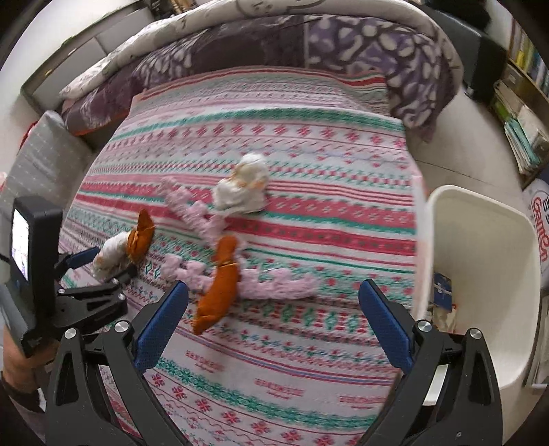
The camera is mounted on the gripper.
| the point at (220, 372) distance from lens | 151 mm. |
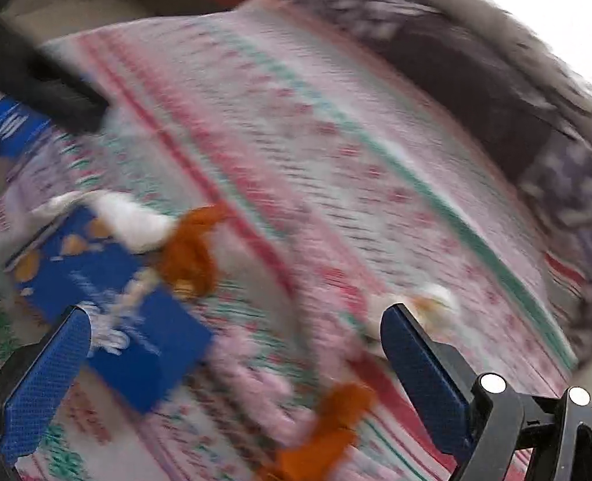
| the point at (499, 53) distance from lens | 427 mm. |
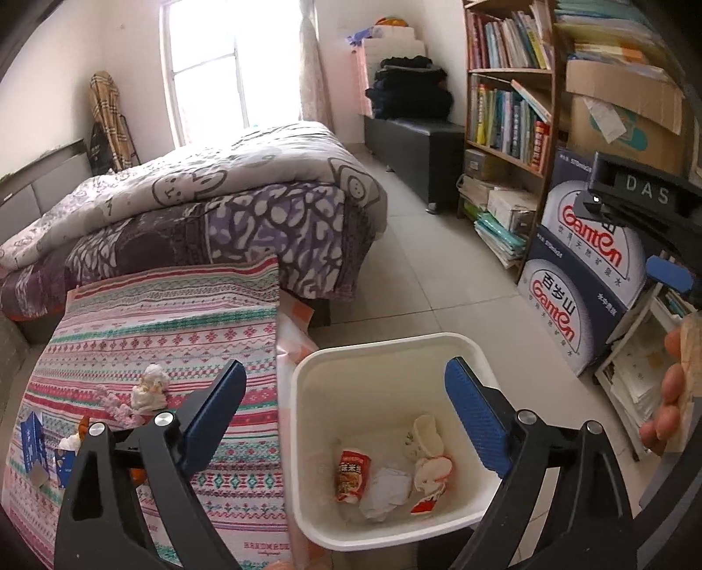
| the pale cup fragment seen at (423, 433) distance from lens | 411 mm. |
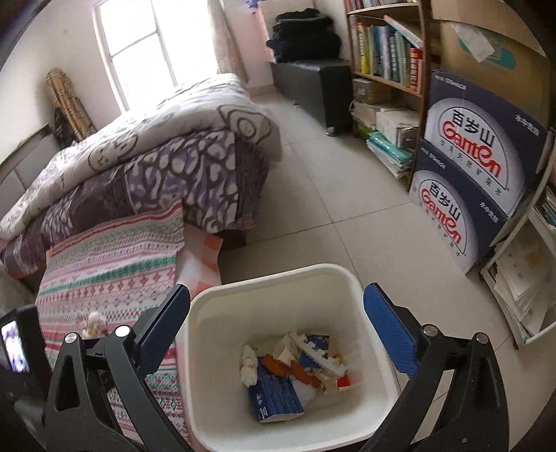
| the tiled floor seen at (348, 209) distance from lens | 696 mm. |
